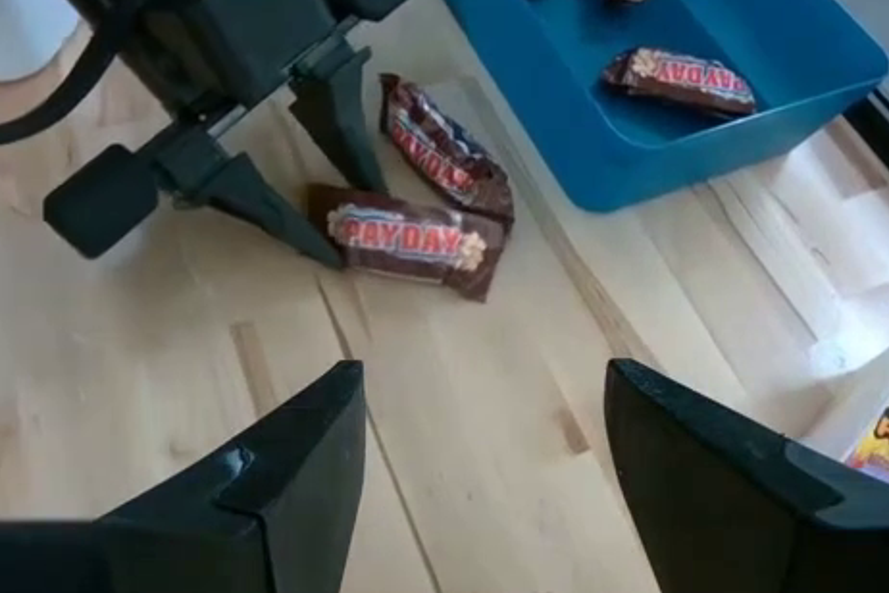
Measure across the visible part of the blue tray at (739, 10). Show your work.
Real span ~ 21.0 cm
Edges: (495, 77), (884, 77)
Span in the image = 884 - 495 = 389 px
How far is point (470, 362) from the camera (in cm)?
29.3
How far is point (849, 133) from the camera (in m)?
0.403
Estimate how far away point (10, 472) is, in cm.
24.3
